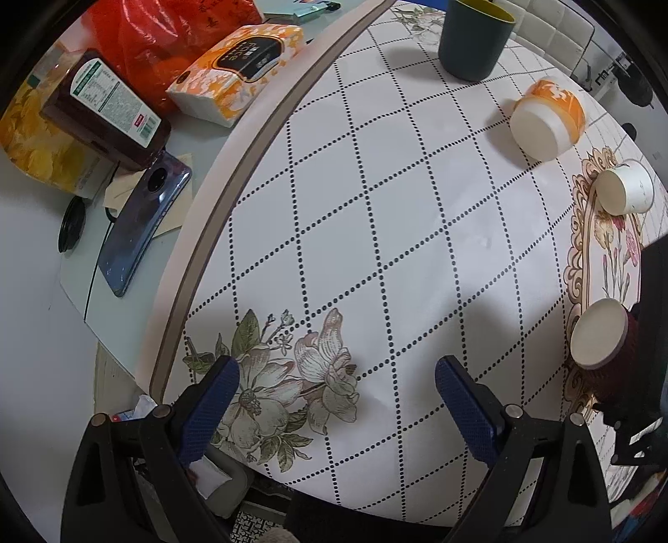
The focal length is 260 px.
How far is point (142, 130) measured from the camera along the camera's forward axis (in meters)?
0.17

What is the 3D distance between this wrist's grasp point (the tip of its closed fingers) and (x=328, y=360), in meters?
0.05

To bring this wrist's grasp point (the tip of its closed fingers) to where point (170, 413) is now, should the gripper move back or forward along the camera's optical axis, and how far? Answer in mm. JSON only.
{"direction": "back", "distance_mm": 65}

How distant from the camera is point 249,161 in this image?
20.1cm

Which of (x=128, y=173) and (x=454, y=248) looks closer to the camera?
(x=454, y=248)

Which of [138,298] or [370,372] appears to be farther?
[138,298]

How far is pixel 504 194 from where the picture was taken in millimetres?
177

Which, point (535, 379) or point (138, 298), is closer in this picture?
point (535, 379)

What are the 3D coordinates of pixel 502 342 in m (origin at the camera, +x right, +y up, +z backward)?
(0.132, -0.046, -0.167)

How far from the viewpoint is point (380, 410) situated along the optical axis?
171mm

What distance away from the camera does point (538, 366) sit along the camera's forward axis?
6.32 inches

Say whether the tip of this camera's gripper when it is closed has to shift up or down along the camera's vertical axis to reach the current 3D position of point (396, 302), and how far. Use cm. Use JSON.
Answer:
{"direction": "up", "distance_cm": 2.1}

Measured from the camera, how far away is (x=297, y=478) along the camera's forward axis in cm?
16.9

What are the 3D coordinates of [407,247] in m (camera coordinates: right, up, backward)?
(0.053, 0.026, -0.181)

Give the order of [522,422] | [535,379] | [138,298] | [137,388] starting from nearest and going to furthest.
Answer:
[522,422]
[535,379]
[138,298]
[137,388]

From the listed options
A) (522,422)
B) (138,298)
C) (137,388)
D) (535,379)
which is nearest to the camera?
(522,422)

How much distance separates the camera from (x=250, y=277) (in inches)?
7.49

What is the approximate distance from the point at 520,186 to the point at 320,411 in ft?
0.84

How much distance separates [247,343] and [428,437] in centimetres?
15.9

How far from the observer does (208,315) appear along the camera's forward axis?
191mm

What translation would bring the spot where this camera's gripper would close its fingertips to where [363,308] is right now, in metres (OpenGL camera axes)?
(0.020, 0.017, -0.049)

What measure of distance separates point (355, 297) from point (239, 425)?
14.3 centimetres

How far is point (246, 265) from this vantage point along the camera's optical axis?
0.628 ft

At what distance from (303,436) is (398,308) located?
0.405 ft

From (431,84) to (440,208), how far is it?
0.493 ft

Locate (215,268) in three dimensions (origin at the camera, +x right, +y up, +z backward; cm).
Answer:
(-9.8, 1.2, -19.4)

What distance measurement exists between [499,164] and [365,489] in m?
0.31
